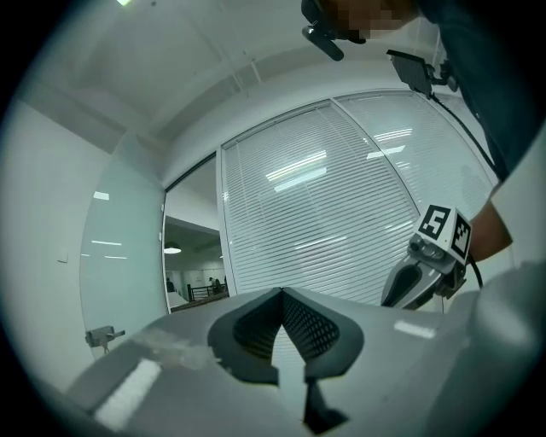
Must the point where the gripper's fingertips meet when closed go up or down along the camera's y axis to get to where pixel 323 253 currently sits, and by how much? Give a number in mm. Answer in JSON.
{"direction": "down", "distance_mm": 115}

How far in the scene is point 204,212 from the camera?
7.027ft

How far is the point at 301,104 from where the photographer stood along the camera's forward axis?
2.777 ft

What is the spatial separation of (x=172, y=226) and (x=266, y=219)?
76.69 inches

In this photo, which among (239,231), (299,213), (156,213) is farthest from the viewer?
(156,213)

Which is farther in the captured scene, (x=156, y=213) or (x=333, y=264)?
(x=156, y=213)

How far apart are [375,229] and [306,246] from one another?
14.43 inches

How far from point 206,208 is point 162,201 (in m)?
1.030

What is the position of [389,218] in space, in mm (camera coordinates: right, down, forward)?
(590, -6, 536)

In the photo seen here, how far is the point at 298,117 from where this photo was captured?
2.866 ft

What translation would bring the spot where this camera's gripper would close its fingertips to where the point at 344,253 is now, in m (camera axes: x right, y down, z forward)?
(0.331, 0.108, 0.466)

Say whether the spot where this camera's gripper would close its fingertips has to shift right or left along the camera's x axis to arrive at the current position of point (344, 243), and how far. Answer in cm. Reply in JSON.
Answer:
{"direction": "right", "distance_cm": 33.4}

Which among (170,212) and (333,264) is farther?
(170,212)

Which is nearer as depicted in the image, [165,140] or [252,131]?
[252,131]

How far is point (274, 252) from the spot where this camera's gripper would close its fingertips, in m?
0.584

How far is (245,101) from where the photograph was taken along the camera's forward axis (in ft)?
3.660

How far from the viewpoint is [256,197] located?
0.799 m

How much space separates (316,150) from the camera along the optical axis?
2.475ft

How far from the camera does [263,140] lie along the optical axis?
3.000 ft

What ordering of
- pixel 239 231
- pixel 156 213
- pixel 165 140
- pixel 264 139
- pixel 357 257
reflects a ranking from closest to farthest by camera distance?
1. pixel 357 257
2. pixel 239 231
3. pixel 264 139
4. pixel 156 213
5. pixel 165 140

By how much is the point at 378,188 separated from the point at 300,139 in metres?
0.595

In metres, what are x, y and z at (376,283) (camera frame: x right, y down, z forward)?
(0.490, 0.308, 0.488)

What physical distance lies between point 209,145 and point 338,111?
1177 millimetres

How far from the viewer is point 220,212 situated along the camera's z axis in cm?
83.2

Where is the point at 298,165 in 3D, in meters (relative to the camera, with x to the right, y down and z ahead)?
(0.146, -0.347, 0.768)

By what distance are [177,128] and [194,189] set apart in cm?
104.8

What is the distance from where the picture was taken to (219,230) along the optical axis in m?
0.799
